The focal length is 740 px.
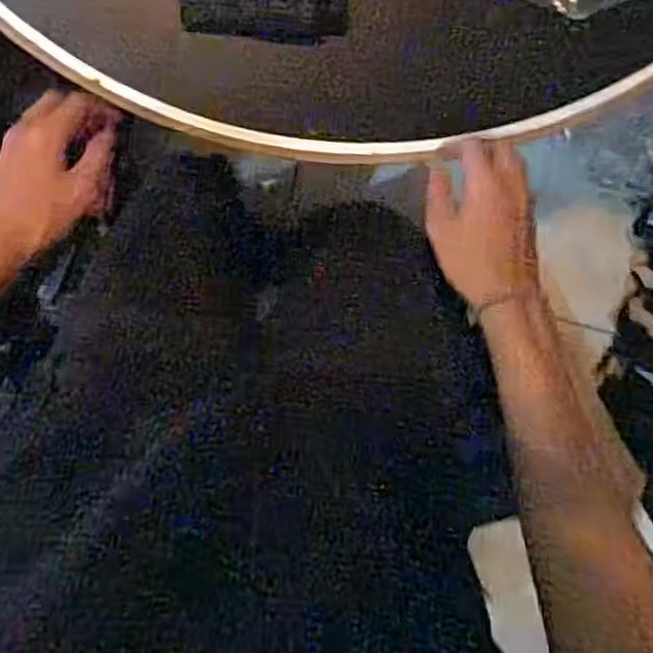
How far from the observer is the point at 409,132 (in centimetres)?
62.6

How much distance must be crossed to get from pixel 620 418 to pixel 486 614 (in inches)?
34.12

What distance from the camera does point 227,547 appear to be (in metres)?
0.469

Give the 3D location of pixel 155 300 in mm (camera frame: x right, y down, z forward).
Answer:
(-114, -21, 498)

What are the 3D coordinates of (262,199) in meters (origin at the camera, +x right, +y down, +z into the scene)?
(-0.048, -0.097, 0.546)

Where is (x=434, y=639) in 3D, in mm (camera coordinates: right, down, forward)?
(59, 164, 461)

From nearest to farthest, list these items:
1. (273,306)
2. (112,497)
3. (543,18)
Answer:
1. (112,497)
2. (273,306)
3. (543,18)

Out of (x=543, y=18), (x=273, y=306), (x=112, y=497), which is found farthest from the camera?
(x=543, y=18)

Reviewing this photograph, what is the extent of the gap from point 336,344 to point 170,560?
166mm

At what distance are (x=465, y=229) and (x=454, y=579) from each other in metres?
0.226

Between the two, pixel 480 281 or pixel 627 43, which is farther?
pixel 627 43

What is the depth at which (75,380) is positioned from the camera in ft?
1.524

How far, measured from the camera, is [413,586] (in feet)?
1.560

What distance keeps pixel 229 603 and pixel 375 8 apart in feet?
1.475

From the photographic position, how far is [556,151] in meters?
1.140

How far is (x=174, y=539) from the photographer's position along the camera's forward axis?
0.463 m

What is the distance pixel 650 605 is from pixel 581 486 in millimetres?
67

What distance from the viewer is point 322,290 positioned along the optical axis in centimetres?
53.6

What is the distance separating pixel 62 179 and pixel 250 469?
0.742ft

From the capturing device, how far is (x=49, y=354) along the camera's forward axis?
1.500ft

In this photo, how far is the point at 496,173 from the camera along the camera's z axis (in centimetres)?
55.2

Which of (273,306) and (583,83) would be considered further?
(583,83)
